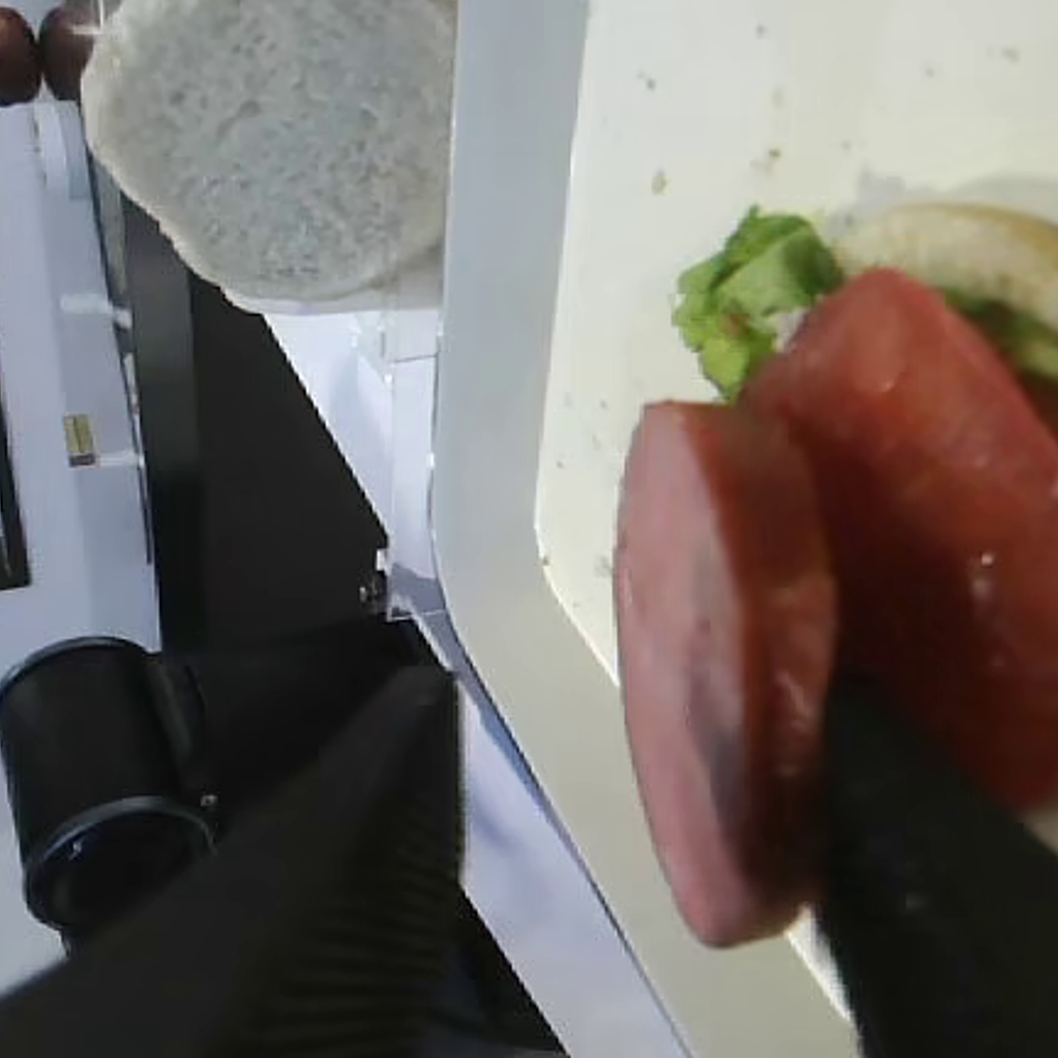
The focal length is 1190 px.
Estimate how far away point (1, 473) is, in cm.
154.5
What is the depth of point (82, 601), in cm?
167.2
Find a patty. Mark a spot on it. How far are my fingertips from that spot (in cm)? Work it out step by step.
Where the fingertips would meet: pixel (636, 763), depth ≈ 11.9 cm
Patty: pixel (728, 694), depth ≈ 11.0 cm
Forward = object depth − fingertip depth = 11.0 − 11.9 = -0.9 cm
Right of the fingertips ≈ 0.8 cm
Down from the fingertips ≈ -0.9 cm
Distance = √(forward² + right² + down²) = √((-0.9)² + 0.8² + (-0.9)²) = 1.5 cm
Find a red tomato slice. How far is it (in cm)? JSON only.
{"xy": [951, 547], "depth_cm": 12.5}
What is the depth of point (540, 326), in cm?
27.1
